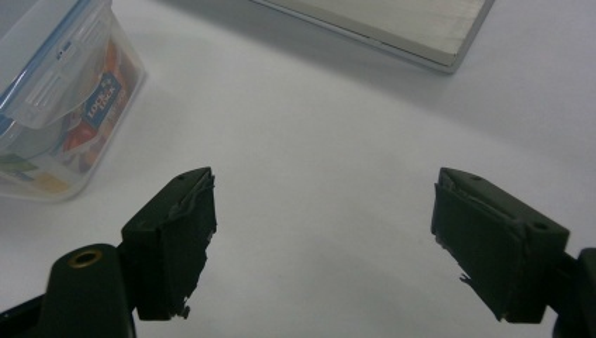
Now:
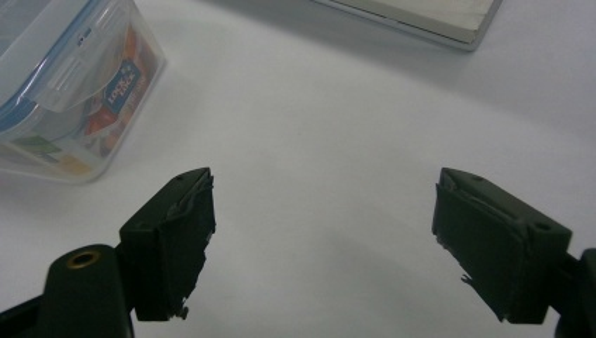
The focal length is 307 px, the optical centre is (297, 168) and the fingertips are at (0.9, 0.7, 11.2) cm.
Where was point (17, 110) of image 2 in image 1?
out of view
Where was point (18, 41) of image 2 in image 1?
out of view
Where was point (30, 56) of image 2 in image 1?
[7, 70]
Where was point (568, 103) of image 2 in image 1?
[541, 125]
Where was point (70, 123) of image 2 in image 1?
[49, 139]
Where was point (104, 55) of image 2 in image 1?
[84, 69]
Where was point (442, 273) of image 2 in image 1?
[434, 281]
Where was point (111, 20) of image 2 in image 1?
[91, 33]
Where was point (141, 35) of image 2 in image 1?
[121, 48]
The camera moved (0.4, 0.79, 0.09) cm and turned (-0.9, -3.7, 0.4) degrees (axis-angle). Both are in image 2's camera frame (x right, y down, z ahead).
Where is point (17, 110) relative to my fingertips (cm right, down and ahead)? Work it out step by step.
Match in image 1: out of view, so can't triangulate
Depth ~ 14.1 cm
Right of the camera = (x - centre x) * depth / focal length = (17 - 297) * 14.1 / 307 = -12.9 cm
Down from the camera = (y - centre y) * depth / focal length = (110 - 168) * 14.1 / 307 = -2.7 cm
From the fingertips = (right, down, depth) - fingertips = (-12.9, -2.7, 14.1) - (0.9, 0.7, 11.2) = (-13.8, -3.4, 2.9) cm
Would the fingertips close on that exact spot? no
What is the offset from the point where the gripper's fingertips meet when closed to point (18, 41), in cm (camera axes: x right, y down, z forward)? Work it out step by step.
Match in image 1: out of view, so can't triangulate
Depth ~ 14.9 cm
Right of the camera = (x - centre x) * depth / focal length = (18 - 297) * 14.9 / 307 = -13.5 cm
Down from the camera = (y - centre y) * depth / focal length = (41 - 168) * 14.9 / 307 = -6.2 cm
From the fingertips = (right, down, depth) - fingertips = (-13.5, -6.2, 14.9) - (0.9, 0.7, 11.2) = (-14.4, -6.9, 3.7) cm
Would the fingertips close on that exact spot? no
